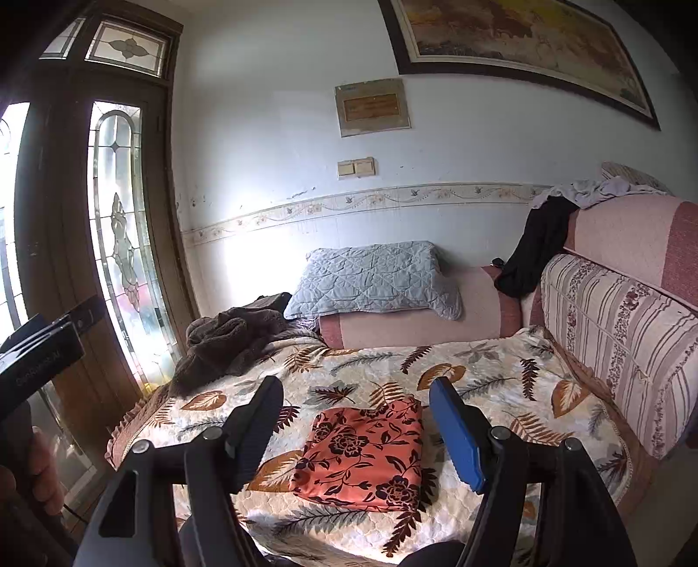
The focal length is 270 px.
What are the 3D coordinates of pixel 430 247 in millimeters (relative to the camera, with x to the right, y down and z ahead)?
(309, -240, 1032)

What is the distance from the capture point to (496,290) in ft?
3.090

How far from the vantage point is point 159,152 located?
101.6 cm

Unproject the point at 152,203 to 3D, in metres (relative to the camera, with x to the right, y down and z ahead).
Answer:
(-1.072, -0.554, 1.046)

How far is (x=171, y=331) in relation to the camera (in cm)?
121.8

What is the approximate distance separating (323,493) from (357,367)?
50.3cm

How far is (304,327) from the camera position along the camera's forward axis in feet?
3.617

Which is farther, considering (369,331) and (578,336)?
(369,331)

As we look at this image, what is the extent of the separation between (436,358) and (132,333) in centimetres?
133.8

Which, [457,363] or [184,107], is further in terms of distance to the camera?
[184,107]

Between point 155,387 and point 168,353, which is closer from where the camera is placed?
point 155,387

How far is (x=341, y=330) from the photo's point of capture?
1.039 m

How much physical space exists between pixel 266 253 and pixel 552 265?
1290mm

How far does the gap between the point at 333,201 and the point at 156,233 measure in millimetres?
959

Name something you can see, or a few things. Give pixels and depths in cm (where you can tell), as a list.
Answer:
- folded floral cloth (364, 454): 46.0 cm
- glazed door (118, 227)
- pink bolster (419, 327): 97.2 cm
- leaf-print bedspread (502, 393): 61.6 cm
- grey pillow (371, 279): 95.3 cm

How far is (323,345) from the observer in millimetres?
1062

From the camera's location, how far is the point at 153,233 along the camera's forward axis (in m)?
1.083

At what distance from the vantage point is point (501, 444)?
72 millimetres
